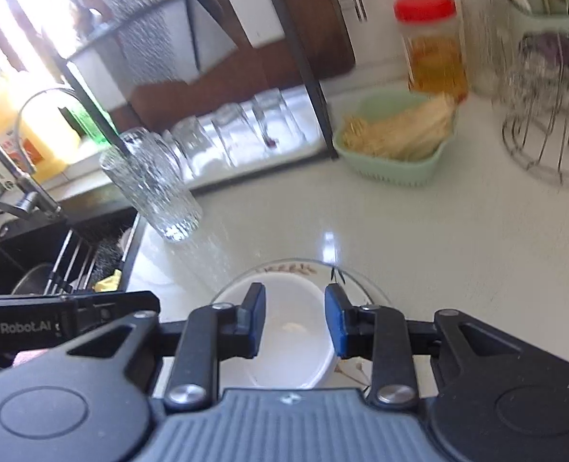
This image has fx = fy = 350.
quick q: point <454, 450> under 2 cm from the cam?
no

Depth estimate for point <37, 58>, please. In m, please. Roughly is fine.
0.62 m

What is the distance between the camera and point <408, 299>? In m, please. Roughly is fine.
0.33 m

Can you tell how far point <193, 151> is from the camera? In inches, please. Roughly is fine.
23 in

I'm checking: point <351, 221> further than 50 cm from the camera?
no

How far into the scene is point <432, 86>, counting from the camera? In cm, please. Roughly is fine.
46 cm

